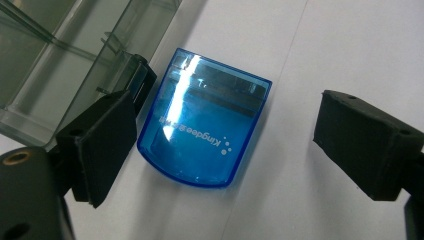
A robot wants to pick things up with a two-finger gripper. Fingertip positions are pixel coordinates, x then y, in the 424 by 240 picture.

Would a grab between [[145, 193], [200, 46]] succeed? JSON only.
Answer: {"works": true}

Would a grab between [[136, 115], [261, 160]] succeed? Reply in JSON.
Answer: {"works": false, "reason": "blocked"}

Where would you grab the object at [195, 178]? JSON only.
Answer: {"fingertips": [[157, 197], [247, 61]]}

